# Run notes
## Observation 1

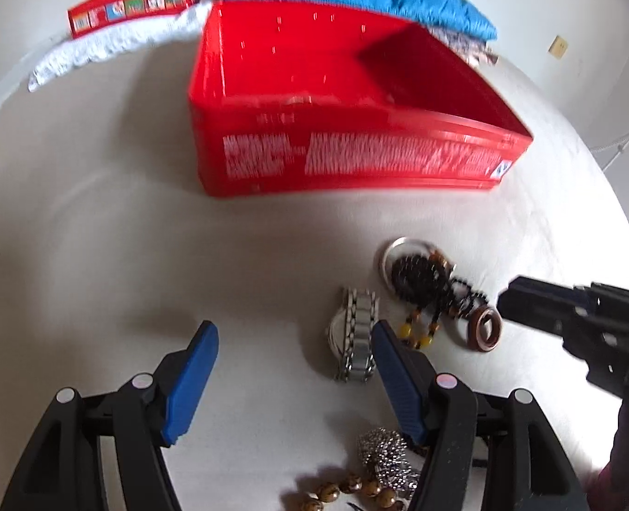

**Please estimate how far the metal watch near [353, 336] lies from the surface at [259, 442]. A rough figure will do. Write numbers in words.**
Three inches

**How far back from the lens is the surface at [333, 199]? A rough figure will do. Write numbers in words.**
Seven inches

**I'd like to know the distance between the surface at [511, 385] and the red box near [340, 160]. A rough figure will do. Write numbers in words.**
Seven inches

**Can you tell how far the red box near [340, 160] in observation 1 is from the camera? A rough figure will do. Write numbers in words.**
Six inches

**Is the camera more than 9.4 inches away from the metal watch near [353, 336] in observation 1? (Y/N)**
N

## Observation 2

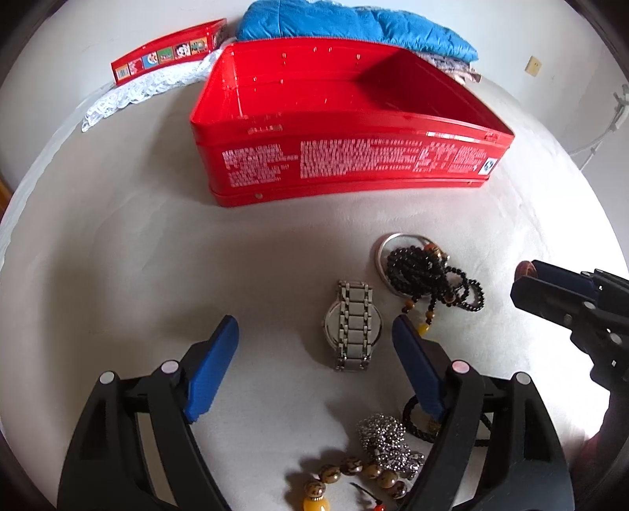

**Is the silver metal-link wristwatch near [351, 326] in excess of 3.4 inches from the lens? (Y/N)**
Y

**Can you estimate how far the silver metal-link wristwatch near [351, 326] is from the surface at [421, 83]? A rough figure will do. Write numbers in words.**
Twelve inches

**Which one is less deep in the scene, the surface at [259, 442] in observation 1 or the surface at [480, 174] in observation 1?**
The surface at [259, 442] in observation 1

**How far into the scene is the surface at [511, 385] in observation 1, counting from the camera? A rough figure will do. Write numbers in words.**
Six inches

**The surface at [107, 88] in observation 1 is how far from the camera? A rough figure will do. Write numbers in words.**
Eight inches

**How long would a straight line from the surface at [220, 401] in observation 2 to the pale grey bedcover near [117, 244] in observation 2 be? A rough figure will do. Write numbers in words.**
Five inches

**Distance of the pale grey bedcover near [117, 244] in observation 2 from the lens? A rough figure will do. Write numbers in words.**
Five inches

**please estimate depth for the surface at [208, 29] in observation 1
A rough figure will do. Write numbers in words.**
Seven inches

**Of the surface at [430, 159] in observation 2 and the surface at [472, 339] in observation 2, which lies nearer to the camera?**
The surface at [472, 339] in observation 2

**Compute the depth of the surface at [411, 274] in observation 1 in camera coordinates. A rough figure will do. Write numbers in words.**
Six inches

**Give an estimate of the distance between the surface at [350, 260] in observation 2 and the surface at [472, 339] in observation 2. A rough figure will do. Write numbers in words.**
Four inches

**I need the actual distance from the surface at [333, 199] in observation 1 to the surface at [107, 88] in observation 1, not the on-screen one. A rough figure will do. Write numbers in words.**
Eleven inches

